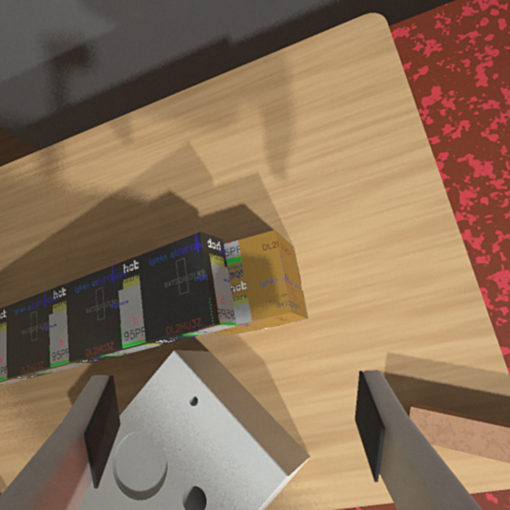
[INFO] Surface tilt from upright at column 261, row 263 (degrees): 90
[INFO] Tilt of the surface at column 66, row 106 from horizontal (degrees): 90
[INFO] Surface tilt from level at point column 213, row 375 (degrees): 90
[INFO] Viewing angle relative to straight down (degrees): 23
